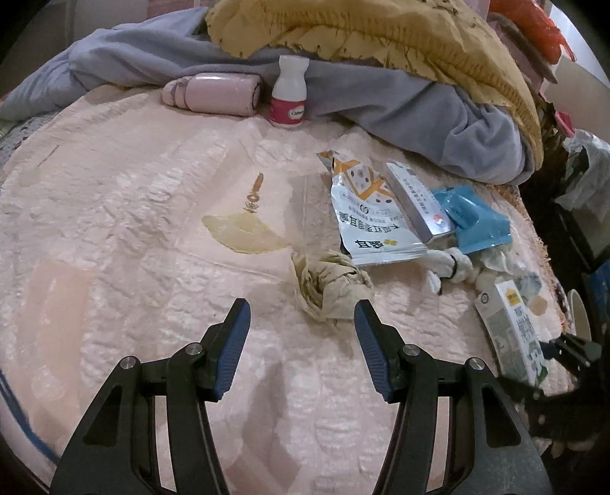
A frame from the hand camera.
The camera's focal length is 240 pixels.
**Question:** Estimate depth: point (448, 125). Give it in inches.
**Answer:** 9.7 in

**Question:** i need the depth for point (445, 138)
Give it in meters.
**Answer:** 0.255 m

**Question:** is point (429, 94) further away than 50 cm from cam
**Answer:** No

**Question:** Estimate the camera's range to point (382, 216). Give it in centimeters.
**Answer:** 21.0 cm

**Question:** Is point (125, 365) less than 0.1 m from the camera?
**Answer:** Yes

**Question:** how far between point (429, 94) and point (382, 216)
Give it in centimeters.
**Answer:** 21.9 cm

